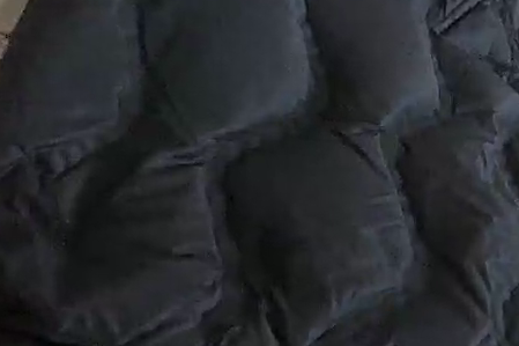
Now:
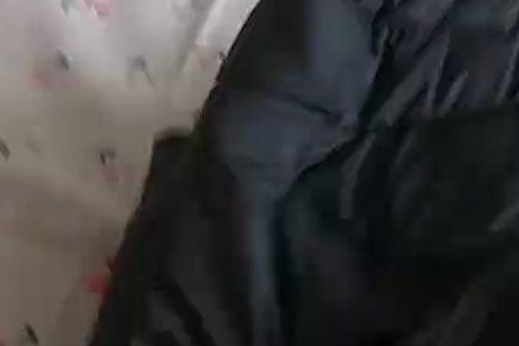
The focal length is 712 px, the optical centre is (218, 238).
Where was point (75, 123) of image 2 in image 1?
out of view
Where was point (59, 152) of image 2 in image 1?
out of view
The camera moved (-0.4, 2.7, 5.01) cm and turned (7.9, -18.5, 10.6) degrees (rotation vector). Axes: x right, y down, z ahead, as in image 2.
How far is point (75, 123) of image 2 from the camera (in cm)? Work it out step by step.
Match in image 1: out of view, so can't triangulate
Depth ≈ 20.5 cm
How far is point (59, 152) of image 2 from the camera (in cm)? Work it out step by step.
Match in image 1: out of view, so can't triangulate
Depth ≈ 19.8 cm
